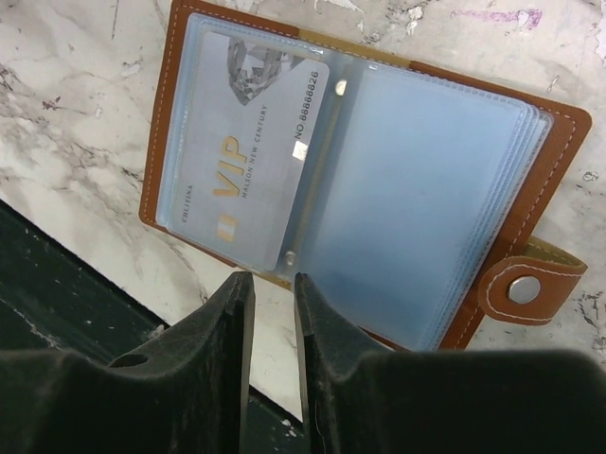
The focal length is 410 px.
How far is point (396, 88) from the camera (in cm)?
14.0
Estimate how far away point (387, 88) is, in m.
0.141
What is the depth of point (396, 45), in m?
0.144
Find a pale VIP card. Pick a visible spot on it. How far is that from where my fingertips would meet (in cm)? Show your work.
Where the fingertips would meet: at (273, 281), depth ≈ 14.9 cm
Pale VIP card: at (258, 87), depth ≈ 15.6 cm
Ahead = object depth - fingertip depth = 15.6 - 14.9 = 0.7 cm
Right of the fingertips ≈ -0.6 cm
Down from the fingertips ≈ -7.3 cm
Distance = √(ahead² + right² + down²) = √(0.7² + (-0.6)² + (-7.3)²) = 7.4 cm
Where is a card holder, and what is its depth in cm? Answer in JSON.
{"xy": [386, 199], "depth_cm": 14.8}
